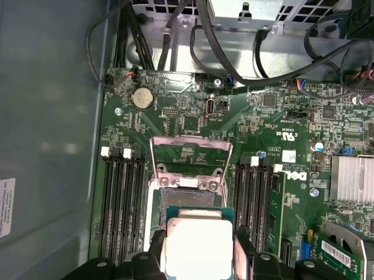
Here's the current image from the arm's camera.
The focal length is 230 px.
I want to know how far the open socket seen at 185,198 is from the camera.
22.0 cm
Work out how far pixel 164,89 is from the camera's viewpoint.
22.9 cm
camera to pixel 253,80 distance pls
21.6 cm
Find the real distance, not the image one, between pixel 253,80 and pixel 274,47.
5.9 cm
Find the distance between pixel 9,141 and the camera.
11.8 cm
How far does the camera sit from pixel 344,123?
22.4 cm
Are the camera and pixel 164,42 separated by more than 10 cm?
Yes
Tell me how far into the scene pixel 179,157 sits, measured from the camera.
22.6 cm
